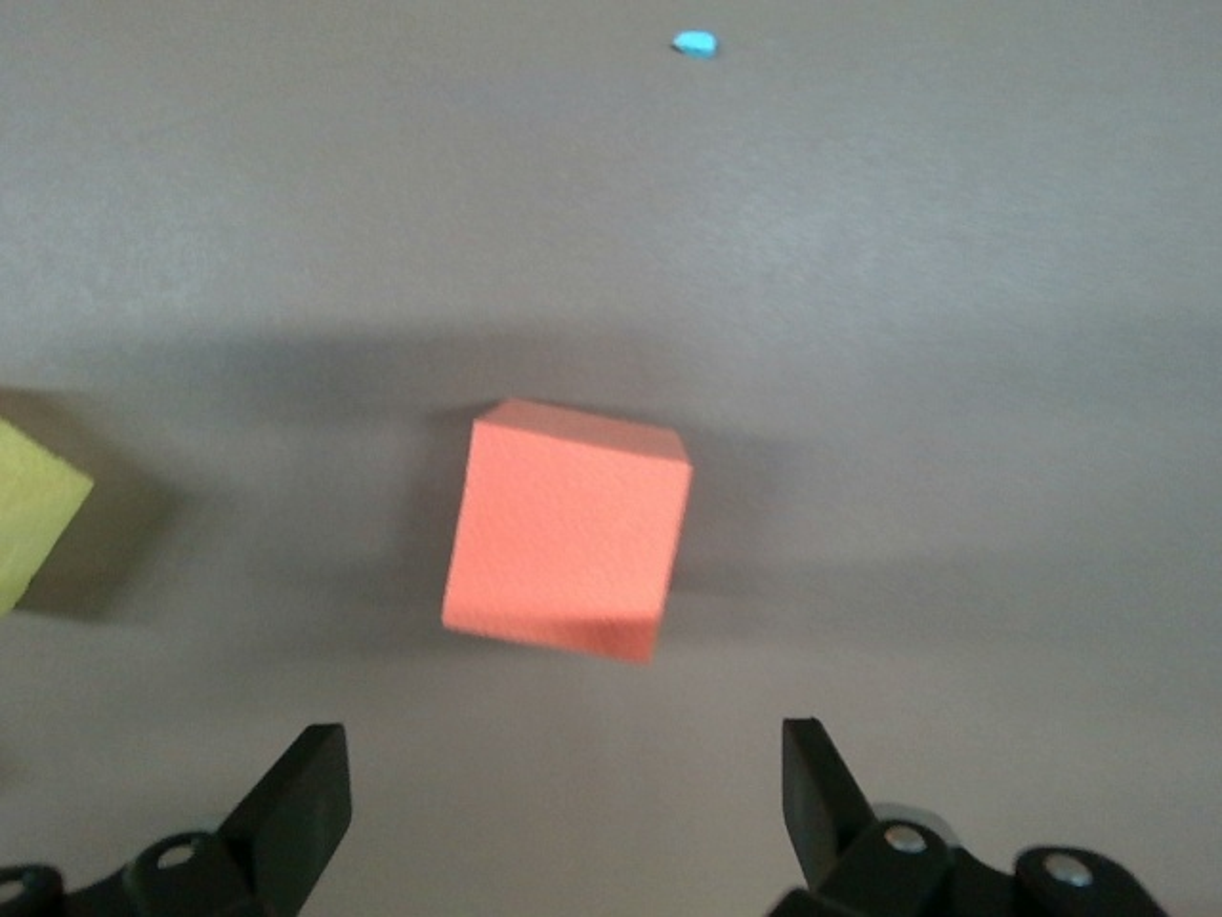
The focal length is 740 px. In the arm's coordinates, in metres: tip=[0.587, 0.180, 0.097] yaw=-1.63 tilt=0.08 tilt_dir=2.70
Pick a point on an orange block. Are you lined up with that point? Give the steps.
Orange block: pixel (575, 497)
Going straight down, the gripper lands at: (578, 657)
Error right in the image ≈ 0.000 m
Error up in the image ≈ 0.044 m
Image right, in the arm's axes = (cos(yaw), sin(yaw)) = (cos(-1.63), sin(-1.63)) = (-0.059, -0.998)
Image up, in the arm's axes = (-sin(yaw), cos(yaw)) = (0.998, -0.059)
Move = error right × image right + error up × image up = 0.000 × (-0.059, -0.998) + 0.044 × (0.998, -0.059) = (0.044, -0.003) m
Target = tip + move = (0.587, 0.180) + (0.044, -0.003) = (0.631, 0.177) m
Length of the move = √(0.044² + (-0.003)²) = 0.044 m
Lined up (within 0.02 m)? 0.044 ≥ 0.02, so no
